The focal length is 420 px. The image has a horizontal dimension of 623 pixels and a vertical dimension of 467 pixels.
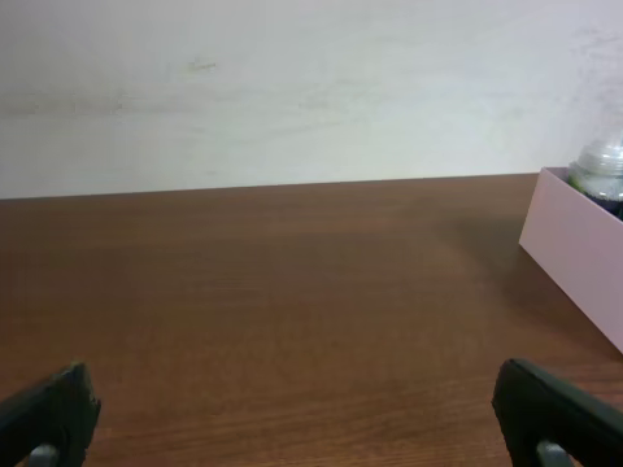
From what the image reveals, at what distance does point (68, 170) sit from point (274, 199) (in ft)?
0.97

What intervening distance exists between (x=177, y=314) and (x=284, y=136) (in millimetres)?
321

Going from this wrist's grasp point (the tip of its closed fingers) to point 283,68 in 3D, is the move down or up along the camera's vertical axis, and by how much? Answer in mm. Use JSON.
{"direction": "up", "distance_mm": 253}

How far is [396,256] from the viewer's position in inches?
18.42

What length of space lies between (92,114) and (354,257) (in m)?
0.40

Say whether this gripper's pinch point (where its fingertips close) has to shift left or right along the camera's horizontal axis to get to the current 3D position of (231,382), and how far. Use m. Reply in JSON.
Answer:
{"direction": "left", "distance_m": 0.056}

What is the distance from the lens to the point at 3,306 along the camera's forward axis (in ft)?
1.26

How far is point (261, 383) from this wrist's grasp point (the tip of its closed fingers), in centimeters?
23.5

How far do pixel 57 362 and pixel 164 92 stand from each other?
367 mm

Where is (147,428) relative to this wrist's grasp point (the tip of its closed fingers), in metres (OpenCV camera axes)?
(-0.107, 0.098, 0.184)

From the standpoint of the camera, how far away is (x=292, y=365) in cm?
33.0

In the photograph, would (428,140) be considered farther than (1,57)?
Yes

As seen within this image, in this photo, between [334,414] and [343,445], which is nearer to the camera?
[343,445]

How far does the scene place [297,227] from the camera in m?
0.52

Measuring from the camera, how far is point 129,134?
57.2cm

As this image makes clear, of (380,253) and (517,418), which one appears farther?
(380,253)

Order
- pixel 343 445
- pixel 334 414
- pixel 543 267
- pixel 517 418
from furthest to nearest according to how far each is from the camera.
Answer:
pixel 543 267 > pixel 334 414 > pixel 343 445 > pixel 517 418

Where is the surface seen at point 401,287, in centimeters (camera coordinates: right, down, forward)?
(8.9, 5.3, 42.0)

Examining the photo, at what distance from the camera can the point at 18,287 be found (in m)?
0.41

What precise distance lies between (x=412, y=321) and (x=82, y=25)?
0.51 metres

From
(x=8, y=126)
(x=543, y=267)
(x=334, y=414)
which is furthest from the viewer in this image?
(x=8, y=126)

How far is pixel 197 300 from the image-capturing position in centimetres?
39.8

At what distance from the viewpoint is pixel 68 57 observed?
0.52 m

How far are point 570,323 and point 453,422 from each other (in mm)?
166

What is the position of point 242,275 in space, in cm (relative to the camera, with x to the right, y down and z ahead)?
(-7.2, 4.3, 43.3)

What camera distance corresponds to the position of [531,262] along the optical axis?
46.0cm

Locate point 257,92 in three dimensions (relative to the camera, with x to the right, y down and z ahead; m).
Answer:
(-0.073, -0.191, 0.569)
